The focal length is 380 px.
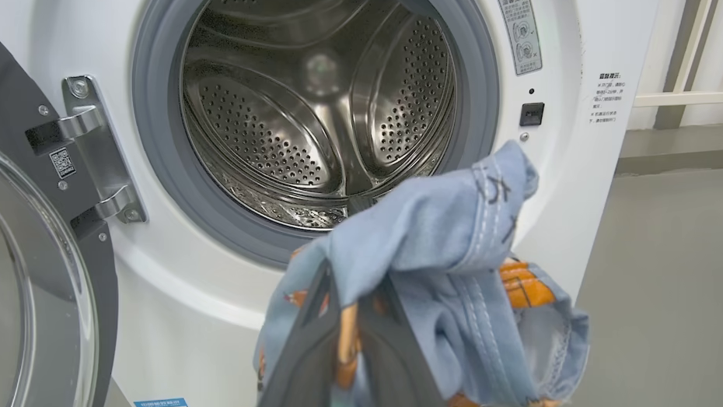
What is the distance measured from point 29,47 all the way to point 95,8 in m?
0.056

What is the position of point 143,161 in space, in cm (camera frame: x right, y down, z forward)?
(-19.5, -3.7, 34.0)

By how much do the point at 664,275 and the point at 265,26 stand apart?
932 mm

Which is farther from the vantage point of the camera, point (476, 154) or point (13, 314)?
point (476, 154)

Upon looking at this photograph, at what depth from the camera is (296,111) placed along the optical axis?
664 mm

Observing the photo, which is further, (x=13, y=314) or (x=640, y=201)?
(x=640, y=201)

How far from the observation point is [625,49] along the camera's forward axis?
32.0 centimetres

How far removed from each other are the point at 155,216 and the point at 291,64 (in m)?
0.369

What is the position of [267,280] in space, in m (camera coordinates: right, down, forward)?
(-0.103, 0.086, 0.423)

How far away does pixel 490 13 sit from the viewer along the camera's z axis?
313mm

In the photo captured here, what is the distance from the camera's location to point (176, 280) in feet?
1.320

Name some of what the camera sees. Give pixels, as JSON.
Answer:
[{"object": "clothes", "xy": [441, 253]}]

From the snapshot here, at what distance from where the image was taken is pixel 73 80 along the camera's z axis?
297mm

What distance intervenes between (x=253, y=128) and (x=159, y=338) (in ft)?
1.241

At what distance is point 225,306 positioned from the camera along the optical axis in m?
0.424

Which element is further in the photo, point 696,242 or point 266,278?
point 696,242

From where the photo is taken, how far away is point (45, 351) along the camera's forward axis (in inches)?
9.20

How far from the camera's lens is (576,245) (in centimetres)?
41.9
